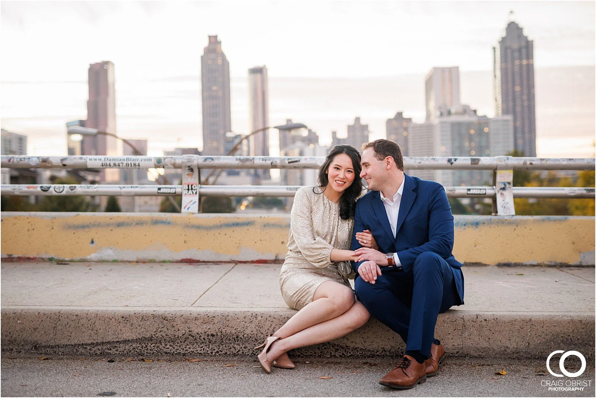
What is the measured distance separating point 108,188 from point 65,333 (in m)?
2.44

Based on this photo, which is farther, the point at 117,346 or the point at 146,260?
the point at 146,260

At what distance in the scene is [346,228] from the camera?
334 cm

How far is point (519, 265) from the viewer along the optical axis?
484 centimetres

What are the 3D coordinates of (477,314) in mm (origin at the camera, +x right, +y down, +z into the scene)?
(1221, 782, 3121)

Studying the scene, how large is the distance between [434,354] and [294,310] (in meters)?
0.96

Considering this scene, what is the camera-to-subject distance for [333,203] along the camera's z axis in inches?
131

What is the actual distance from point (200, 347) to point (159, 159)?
2641 millimetres

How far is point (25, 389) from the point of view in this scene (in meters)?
2.64

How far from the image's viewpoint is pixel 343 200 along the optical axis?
3.35 metres

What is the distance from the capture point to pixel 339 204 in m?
3.36

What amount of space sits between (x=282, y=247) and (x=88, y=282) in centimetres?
194

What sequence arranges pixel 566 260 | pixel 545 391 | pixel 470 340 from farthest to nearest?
pixel 566 260
pixel 470 340
pixel 545 391

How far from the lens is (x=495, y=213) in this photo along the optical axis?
5.01 m

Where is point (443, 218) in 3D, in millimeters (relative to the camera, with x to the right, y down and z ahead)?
(971, 130, 3074)

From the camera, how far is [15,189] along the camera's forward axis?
16.9 feet

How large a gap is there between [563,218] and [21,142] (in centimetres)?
8963

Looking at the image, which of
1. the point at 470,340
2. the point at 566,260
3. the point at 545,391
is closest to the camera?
the point at 545,391

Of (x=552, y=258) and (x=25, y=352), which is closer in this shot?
(x=25, y=352)

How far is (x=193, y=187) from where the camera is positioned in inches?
203

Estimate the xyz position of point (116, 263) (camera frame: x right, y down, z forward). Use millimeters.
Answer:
(-1972, 703, 4980)

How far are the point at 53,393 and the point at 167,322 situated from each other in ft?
2.59

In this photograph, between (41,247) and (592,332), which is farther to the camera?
(41,247)
